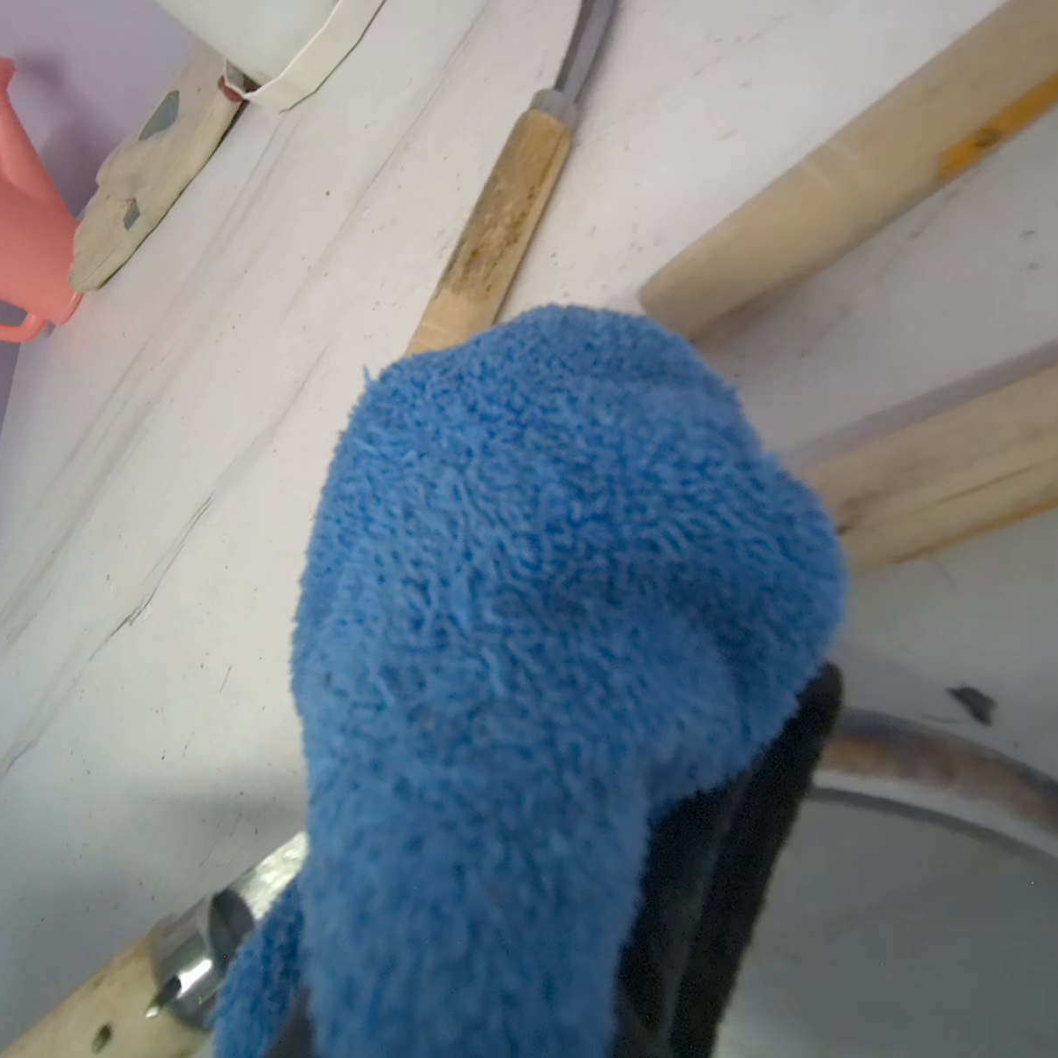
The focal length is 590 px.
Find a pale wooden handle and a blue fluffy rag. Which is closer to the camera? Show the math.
Pale wooden handle: at (501, 226), depth ≈ 19.9 cm
Blue fluffy rag: at (571, 600), depth ≈ 6.3 cm
Comparison: 6.3 < 19.9
Closer to the camera: blue fluffy rag
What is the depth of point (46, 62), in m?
0.53
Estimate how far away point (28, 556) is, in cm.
48.6
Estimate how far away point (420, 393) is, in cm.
8.4
